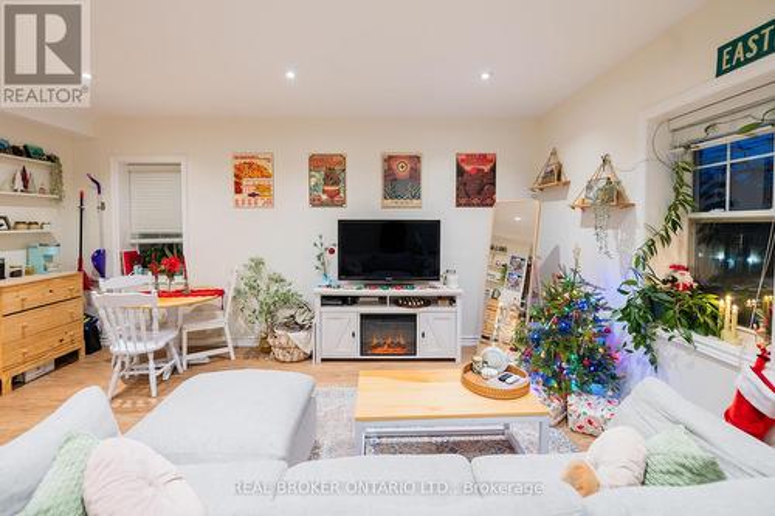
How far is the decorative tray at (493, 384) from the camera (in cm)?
197.3
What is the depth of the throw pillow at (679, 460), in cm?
107.2
